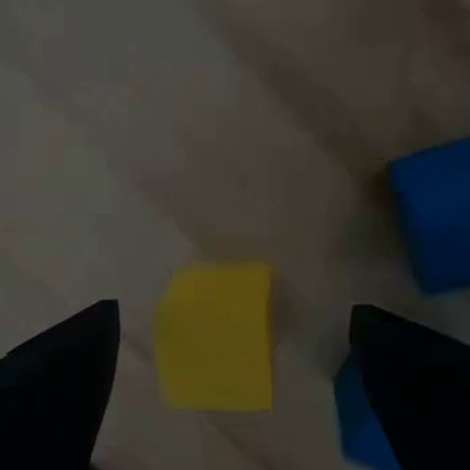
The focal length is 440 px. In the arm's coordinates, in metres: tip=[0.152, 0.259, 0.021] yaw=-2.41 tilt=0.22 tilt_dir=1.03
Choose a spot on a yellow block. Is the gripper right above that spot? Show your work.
Yellow block: pixel (216, 333)
Spot straight below the gripper: (245, 304)
Offset right in the image ≈ -0.007 m
Offset up in the image ≈ -0.007 m
Image right, in the arm's axes = (cos(yaw), sin(yaw)) = (cos(-2.41), sin(-2.41)) = (-0.744, -0.668)
Image up, in the arm's axes = (-sin(yaw), cos(yaw)) = (0.668, -0.744)
Move = offset right × image right + offset up × image up = -0.007 × (-0.744, -0.668) + (-0.007) × (0.668, -0.744) = (0.001, 0.010) m
Goal = tip + move = (0.152, 0.259) + (0.001, 0.010) = (0.153, 0.269) m
Length of the move = √(0.001² + 0.010²) = 0.010 m
Lined up (within 0.02 m)? 0.010 < 0.02, so yes
